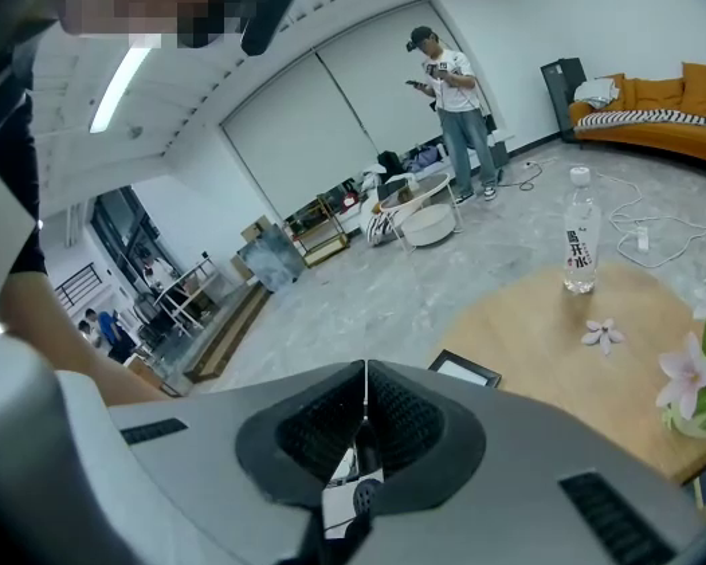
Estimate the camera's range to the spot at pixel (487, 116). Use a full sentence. From where the picture was taken, the spot at pixel (487, 116) is about 1.93 metres away.
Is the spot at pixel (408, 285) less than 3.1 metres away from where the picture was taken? Yes.
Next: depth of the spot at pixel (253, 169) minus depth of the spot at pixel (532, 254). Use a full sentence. Measured from the camera, the spot at pixel (253, 169) sits behind the spot at pixel (532, 254) by 1.78 metres.
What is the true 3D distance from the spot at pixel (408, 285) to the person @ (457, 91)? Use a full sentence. A string stretched from the spot at pixel (408, 285) to the person @ (457, 91) would measure 1.63 metres.
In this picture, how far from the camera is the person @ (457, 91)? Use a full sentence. The person @ (457, 91) appears at a camera distance of 1.09 metres.
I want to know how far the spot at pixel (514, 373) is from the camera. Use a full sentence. The estimated depth of the spot at pixel (514, 373) from the camera is 0.26 metres.
